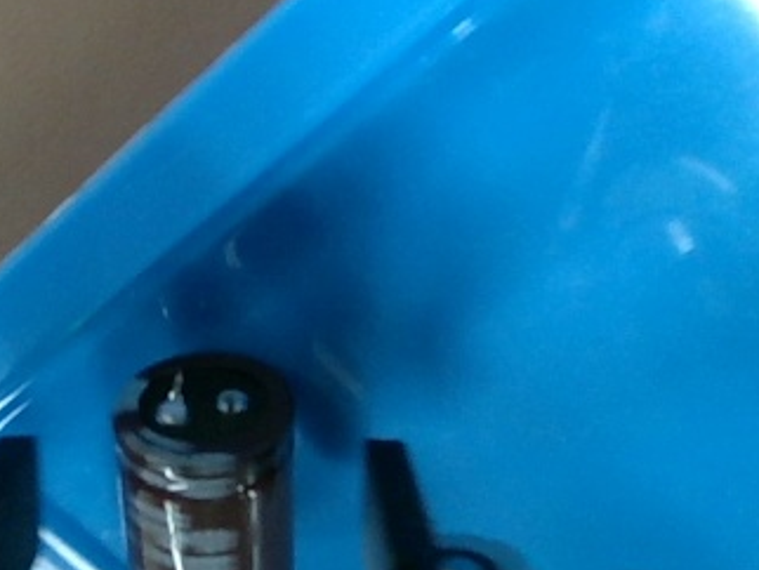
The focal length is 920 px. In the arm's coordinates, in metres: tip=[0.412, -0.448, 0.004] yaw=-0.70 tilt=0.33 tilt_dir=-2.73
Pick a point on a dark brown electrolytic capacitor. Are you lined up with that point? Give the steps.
Dark brown electrolytic capacitor: at (206, 500)
Where the gripper would land: (197, 515)
Offset right in the image ≈ 0.008 m
Offset up in the image ≈ 0.028 m
Image right, in the arm's axes = (cos(yaw), sin(yaw)) = (cos(-0.70), sin(-0.70)) = (0.765, -0.644)
Image up, in the arm's axes = (-sin(yaw), cos(yaw)) = (0.644, 0.765)
Move = offset right * image right + offset up * image up = 0.008 * (0.765, -0.644) + 0.028 * (0.644, 0.765) = (0.024, 0.016) m
Target = tip + move = (0.412, -0.448) + (0.024, 0.016) = (0.436, -0.432) m
Length of the move = sqrt(0.024^2 + 0.016^2) = 0.029 m
Lined up (within 0.02 m)? 0.029 >= 0.02, so no
